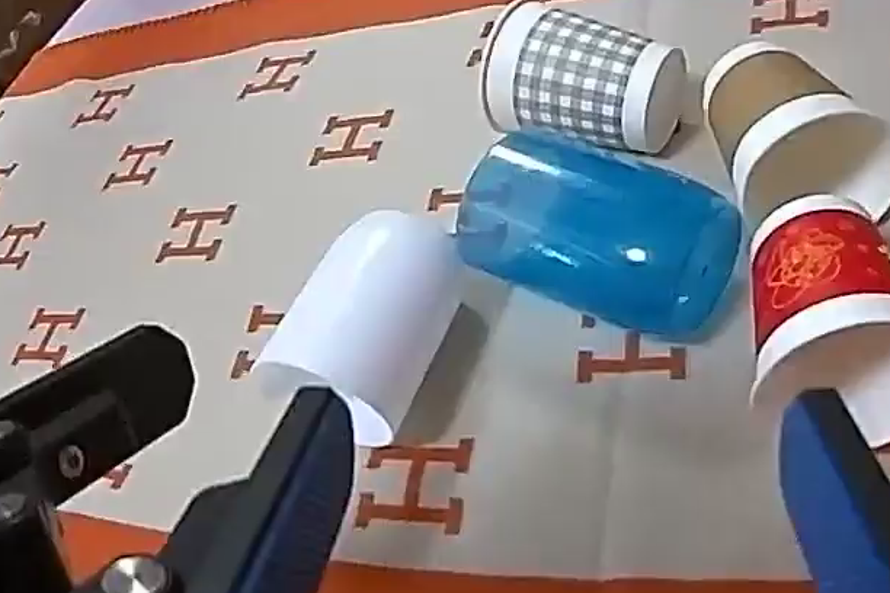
To slide the red paper cup at pixel [841, 323] away from the blue cup at pixel [631, 244], which way should I push it, right or left, from the camera's view?

right

If you flipped this picture across its horizontal axis, on which side of the red paper cup at pixel [841, 323] would the blue cup at pixel [631, 244] be: left or right?

left

